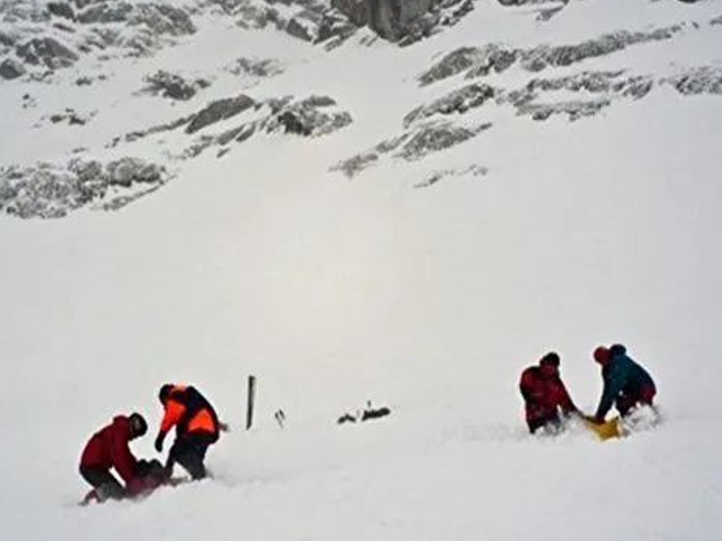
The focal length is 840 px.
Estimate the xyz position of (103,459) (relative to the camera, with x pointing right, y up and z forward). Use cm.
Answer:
(-314, -230, 1020)

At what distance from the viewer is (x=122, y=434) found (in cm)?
1001

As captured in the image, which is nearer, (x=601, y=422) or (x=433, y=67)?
(x=601, y=422)

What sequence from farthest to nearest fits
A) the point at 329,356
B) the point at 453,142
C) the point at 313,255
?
the point at 453,142, the point at 313,255, the point at 329,356

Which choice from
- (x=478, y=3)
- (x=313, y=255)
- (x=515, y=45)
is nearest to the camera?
(x=313, y=255)

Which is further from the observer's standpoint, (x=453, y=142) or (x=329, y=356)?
(x=453, y=142)

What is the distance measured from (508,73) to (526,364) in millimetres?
32529

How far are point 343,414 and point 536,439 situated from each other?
8.31 m

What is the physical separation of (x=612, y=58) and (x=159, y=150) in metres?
30.5

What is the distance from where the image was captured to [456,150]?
4241 cm

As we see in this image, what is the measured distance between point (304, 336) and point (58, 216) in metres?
30.1

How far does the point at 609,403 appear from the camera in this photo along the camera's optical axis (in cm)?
1144

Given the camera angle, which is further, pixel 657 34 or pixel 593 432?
pixel 657 34

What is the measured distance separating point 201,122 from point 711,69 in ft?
118

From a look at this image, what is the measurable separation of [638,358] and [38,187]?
45899 millimetres

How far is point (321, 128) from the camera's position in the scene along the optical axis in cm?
5507

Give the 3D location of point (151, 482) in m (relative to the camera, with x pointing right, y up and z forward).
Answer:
(-2.50, -2.54, 10.03)

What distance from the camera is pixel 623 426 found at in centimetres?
1114

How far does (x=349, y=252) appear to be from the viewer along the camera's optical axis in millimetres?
34654

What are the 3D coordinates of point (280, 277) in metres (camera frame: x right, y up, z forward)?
(-3.22, -0.28, 33.77)

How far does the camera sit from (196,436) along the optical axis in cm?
1031

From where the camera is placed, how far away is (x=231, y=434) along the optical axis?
1674 cm

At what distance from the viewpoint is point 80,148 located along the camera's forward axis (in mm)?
66537
